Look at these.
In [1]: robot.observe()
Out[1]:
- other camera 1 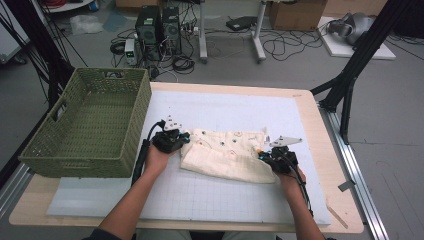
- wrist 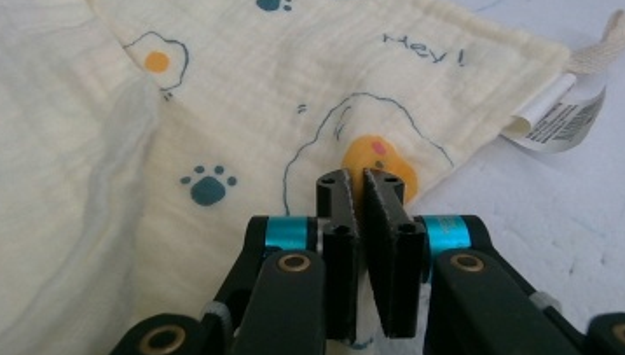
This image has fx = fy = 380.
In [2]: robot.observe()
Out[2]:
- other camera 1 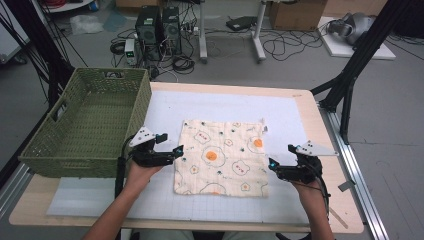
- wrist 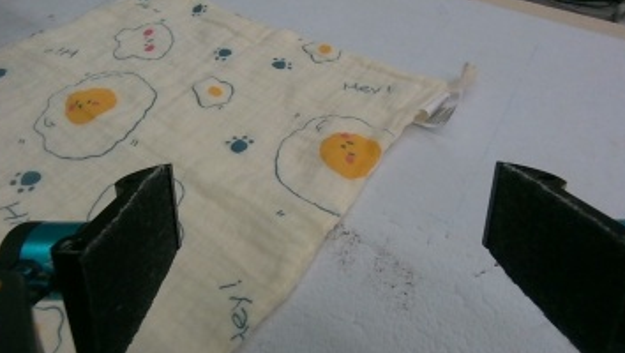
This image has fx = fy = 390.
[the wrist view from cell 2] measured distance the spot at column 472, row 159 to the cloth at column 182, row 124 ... 6.9 inches
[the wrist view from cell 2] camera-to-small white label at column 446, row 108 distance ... 10.0 inches
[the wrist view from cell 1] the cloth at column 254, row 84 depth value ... 5.6 inches
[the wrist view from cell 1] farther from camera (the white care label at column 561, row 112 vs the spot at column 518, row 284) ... the white care label at column 561, row 112
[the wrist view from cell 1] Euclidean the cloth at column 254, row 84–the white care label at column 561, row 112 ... 4.1 inches
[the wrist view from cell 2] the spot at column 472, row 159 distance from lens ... 8.9 inches
